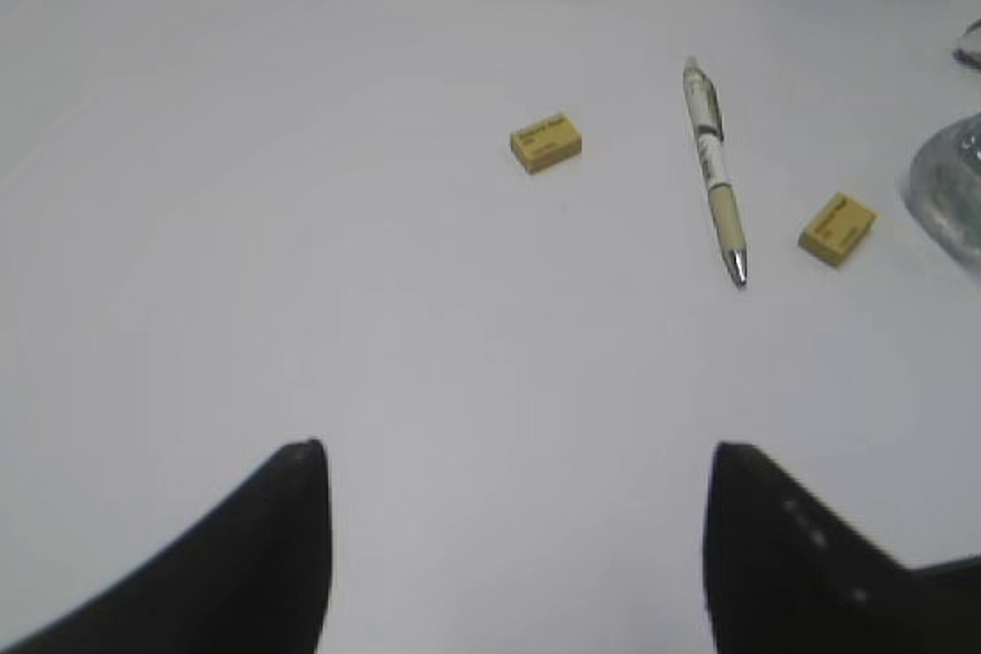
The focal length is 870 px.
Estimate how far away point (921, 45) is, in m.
0.495
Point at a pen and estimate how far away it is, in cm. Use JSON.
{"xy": [703, 109], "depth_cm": 45.6}
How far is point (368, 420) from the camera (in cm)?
36.7
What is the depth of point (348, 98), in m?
0.476
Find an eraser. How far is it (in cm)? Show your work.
Location: (541, 144)
Edge pixels: (517, 156), (575, 130)
Span in the image = sqrt((575 - 517)**2 + (156 - 130)**2) = 64 px
True span ~ 3.4 cm
Distance = focal length * true span / span in the image = 870 * 3.4 / 64 = 46.2 cm
